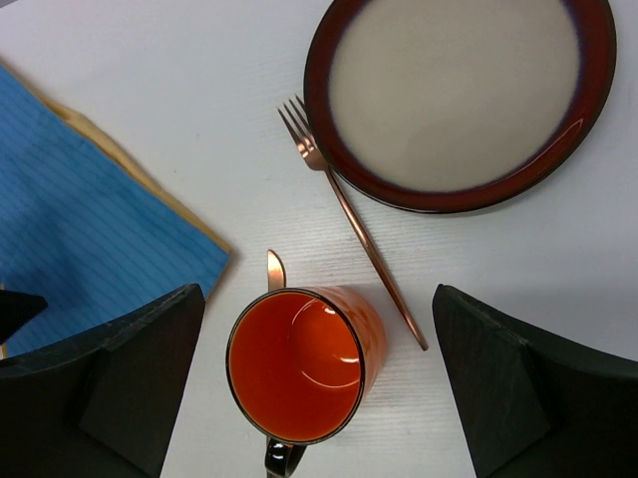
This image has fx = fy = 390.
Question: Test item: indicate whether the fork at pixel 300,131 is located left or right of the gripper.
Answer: I'd say left.

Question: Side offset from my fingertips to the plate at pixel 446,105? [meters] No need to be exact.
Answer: My estimate is 0.09 m to the right.

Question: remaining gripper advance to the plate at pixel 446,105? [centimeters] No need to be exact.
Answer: Roughly 18 cm ahead of the tips.

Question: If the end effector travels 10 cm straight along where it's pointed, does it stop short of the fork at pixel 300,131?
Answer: yep

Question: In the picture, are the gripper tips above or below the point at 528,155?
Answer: In the picture, the gripper tips are below the point at 528,155.

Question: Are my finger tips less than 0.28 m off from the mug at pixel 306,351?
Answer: yep

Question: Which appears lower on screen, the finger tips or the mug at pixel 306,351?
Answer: In the picture, the mug at pixel 306,351 appears lower than the finger tips.

